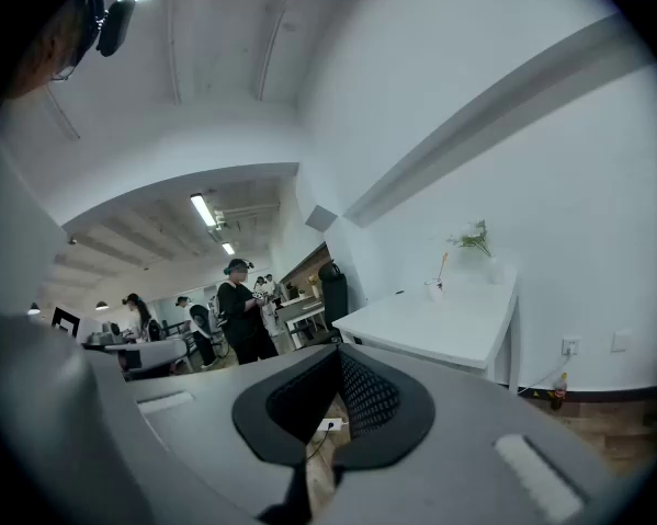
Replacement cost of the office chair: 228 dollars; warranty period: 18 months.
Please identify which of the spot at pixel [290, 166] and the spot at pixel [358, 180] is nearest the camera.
Of the spot at pixel [290, 166] and the spot at pixel [358, 180], nearest the camera position is the spot at pixel [358, 180].
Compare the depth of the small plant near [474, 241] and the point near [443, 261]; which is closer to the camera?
Of the small plant near [474, 241] and the point near [443, 261], the camera is closer to the small plant.
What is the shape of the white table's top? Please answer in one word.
Rectangular
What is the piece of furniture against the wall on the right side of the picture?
A white table
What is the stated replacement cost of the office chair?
228 dollars
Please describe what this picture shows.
A wide-angle view of a white-walled indoor space shows a white table holding a vase of flowers on the right, several people standing in the background on the left, and a dark gripper in the foreground.
